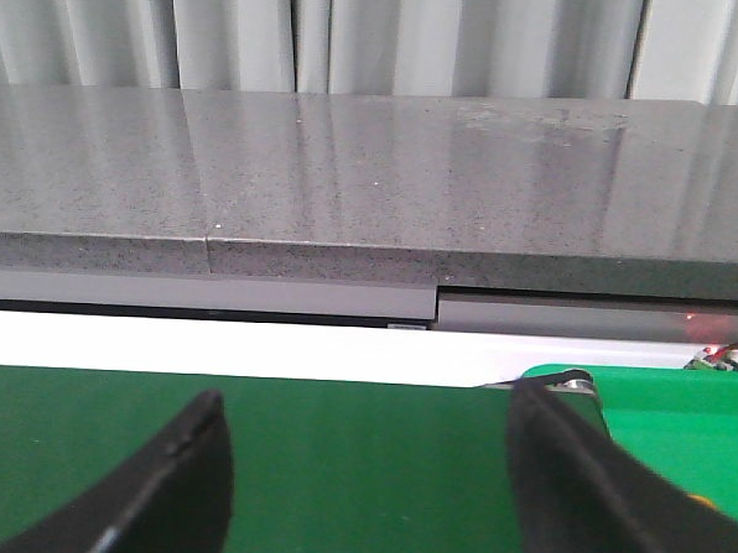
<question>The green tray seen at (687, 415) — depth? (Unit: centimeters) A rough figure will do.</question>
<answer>approx. 50 cm</answer>
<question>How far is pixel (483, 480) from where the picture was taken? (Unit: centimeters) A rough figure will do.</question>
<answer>approx. 36 cm</answer>
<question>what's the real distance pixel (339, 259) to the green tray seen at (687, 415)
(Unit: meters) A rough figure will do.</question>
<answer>approx. 0.32 m</answer>
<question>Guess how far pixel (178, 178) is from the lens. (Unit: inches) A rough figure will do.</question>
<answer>approx. 29 in</answer>
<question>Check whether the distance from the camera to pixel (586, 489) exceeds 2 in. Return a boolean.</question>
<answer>true</answer>
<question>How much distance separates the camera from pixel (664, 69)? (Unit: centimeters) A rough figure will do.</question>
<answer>approx. 106 cm</answer>
